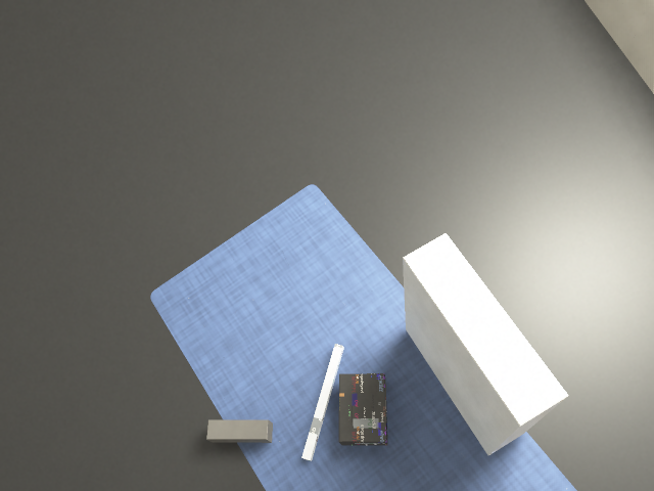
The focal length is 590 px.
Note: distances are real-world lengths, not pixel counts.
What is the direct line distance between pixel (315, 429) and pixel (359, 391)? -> approx. 0.066 meters
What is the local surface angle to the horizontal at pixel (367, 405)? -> approx. 0°
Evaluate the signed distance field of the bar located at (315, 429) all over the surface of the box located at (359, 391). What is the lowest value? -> approx. 0.008 meters
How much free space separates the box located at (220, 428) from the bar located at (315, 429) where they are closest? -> approx. 0.039 meters
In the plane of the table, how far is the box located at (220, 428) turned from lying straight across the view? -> approx. 1°
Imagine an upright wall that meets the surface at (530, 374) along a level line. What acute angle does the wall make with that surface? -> approx. 90°
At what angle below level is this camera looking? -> approx. 64°
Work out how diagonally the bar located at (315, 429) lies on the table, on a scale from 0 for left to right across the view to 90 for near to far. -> approx. 73°
